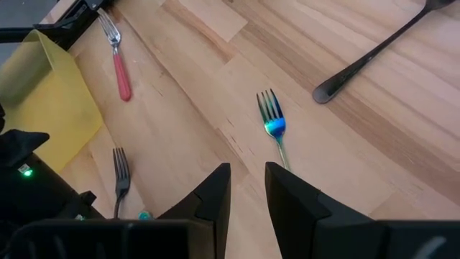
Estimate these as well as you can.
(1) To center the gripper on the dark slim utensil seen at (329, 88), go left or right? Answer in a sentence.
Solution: With respect to the fingers, the dark slim utensil seen at (329, 88) is located on the right.
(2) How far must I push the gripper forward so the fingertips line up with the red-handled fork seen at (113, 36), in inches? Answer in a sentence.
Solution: Looking down the gripper's axis, the fingertips are behind the red-handled fork seen at (113, 36) by 14.9 inches.
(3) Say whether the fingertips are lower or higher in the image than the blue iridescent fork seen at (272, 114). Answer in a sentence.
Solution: In the image, the fingertips appear lower than the blue iridescent fork seen at (272, 114).
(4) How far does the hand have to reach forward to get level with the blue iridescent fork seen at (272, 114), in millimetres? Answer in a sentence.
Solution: The gripper's remaining advance to be level with the blue iridescent fork seen at (272, 114) is 166 millimetres.
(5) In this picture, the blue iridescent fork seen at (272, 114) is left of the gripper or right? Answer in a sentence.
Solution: The blue iridescent fork seen at (272, 114) is positioned to the gripper's right.
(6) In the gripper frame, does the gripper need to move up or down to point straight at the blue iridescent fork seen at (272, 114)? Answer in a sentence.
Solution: In the gripper's own frame, the vertical direction toward the blue iridescent fork seen at (272, 114) is down.
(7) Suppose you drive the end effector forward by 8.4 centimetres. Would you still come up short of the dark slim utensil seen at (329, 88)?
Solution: yes
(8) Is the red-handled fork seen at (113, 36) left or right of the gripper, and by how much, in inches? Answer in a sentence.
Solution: Relative to the jaws, the side-to-side position of the red-handled fork seen at (113, 36) is 9.0 inches to the left.
